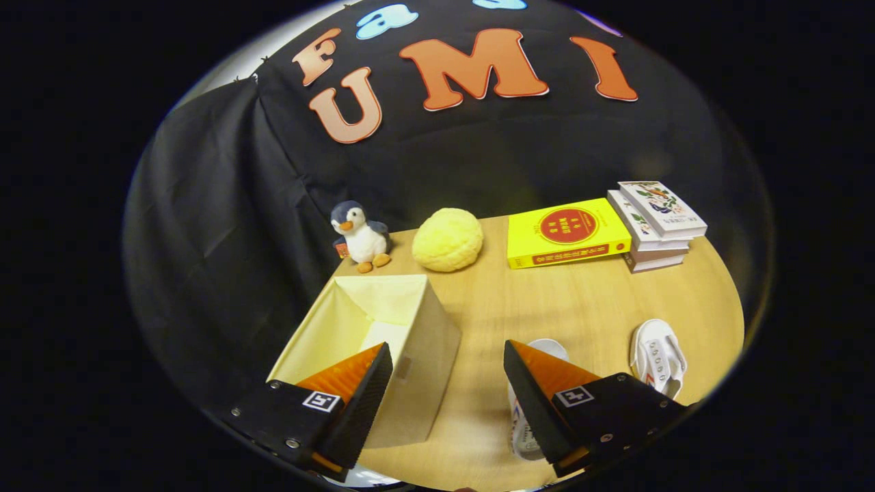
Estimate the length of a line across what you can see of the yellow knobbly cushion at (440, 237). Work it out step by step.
True span ≈ 14.8 cm
Endpoints: (416, 232), (481, 248)
Span in pixels = √((481 - 416)² + (248 - 232)²) = 67 px
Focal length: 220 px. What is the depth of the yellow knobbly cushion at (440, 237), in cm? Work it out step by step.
Depth = focal length × true span / span in pixels = 220 × 14.8 / 67 = 48.6 cm
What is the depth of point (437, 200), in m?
0.748
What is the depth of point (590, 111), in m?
0.379
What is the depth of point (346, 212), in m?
0.551
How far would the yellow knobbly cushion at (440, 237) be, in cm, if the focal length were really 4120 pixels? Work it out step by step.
Depth = focal length × true span / span in pixels = 4120 × 14.8 / 67 = 910.1 cm
